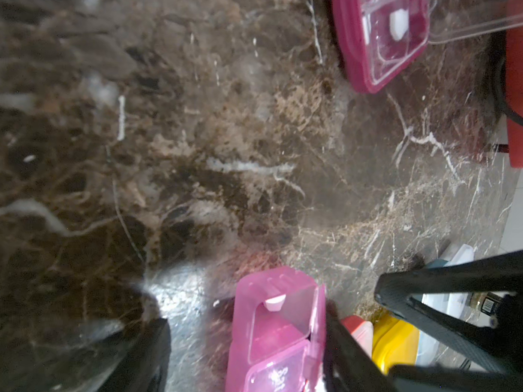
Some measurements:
Counting items across the picture from one side, which side, right or left, should you count from for the pink strip pillbox @ (274, 339) to be counted after the magenta pillbox @ (384, 24)?
right
In a photo editor, should I drag the magenta pillbox @ (384, 24) right or left to bring it horizontally closer to the pink strip pillbox @ (274, 339)?
left
